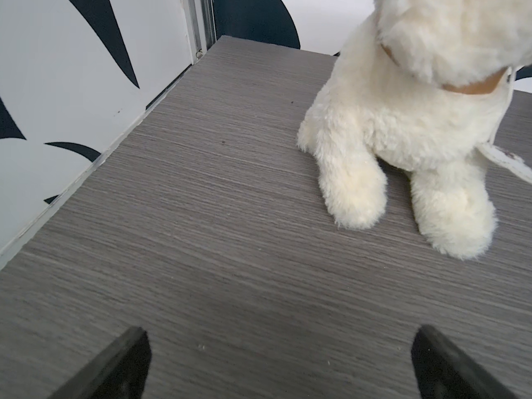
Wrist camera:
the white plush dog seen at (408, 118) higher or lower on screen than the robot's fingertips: Higher
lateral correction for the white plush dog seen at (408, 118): Right
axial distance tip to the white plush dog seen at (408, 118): 9.7 cm
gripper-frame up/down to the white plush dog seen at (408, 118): Up: 4.8 cm
